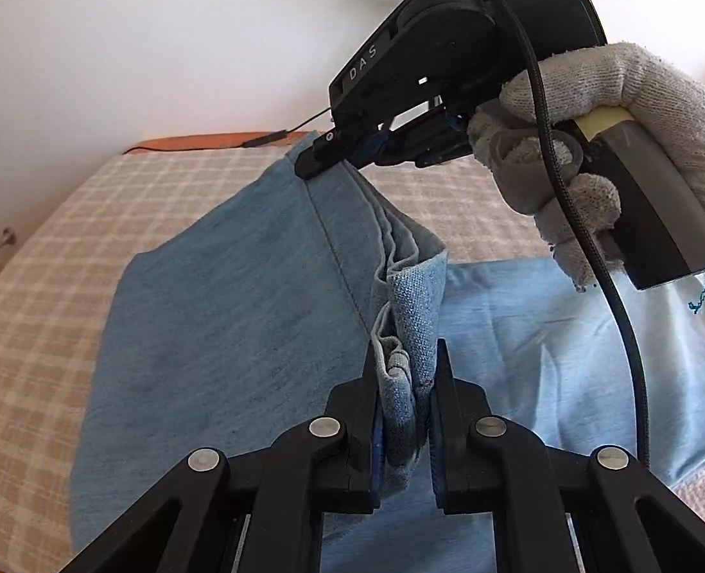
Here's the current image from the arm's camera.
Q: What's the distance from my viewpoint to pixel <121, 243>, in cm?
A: 34.9cm
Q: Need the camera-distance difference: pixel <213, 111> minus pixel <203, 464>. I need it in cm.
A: 52.0cm
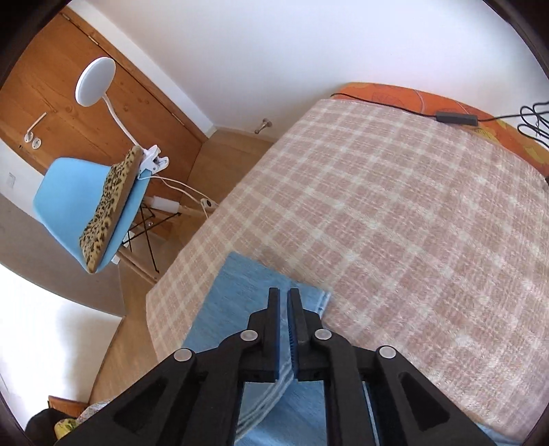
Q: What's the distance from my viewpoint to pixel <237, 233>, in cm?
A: 27.8cm
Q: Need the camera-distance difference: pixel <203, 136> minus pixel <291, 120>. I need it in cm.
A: 69.4cm
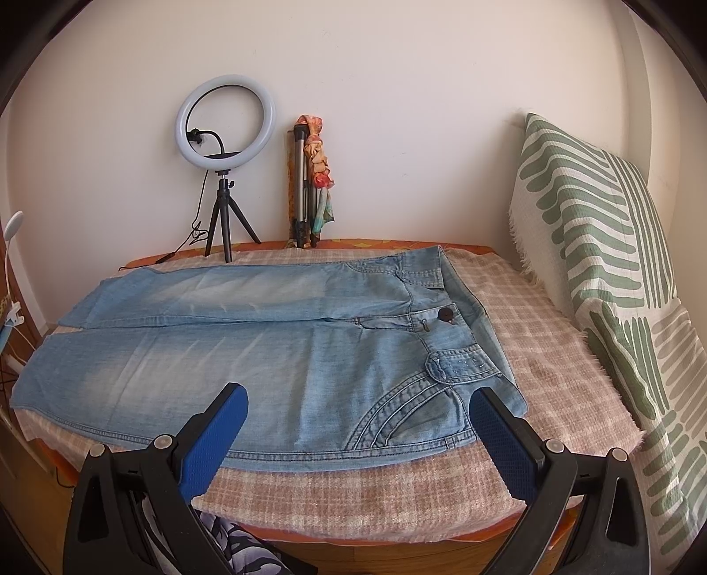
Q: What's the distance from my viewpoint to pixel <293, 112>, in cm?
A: 53.1cm
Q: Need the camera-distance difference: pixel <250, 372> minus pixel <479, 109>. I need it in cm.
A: -20.9cm
